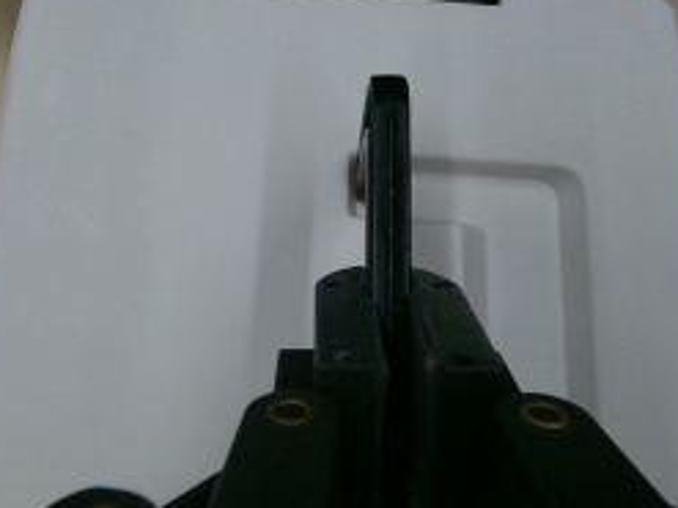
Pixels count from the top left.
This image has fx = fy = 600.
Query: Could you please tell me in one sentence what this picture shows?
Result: A dark gripper is holding a thin, dark, flat object upright above a pale surface.
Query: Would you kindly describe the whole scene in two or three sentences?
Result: A black two-jawed gripper reaches in from the bottom of the view, with a brass-coloured ring visible on each side. It holds a slim, dark object edge-on to the camera. Behind it is a plain whitish surface with soft grey shadows or outlines.
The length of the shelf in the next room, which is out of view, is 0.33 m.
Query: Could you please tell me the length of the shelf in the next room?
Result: The shelf in the next room is 0.33 m long.
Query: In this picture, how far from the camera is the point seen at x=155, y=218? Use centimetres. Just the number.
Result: 13.2
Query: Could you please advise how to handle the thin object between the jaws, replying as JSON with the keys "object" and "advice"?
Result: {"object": "thin dark flat object", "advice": "Keep a steady, gentle grip on its flat sides and avoid bending or twisting it."}
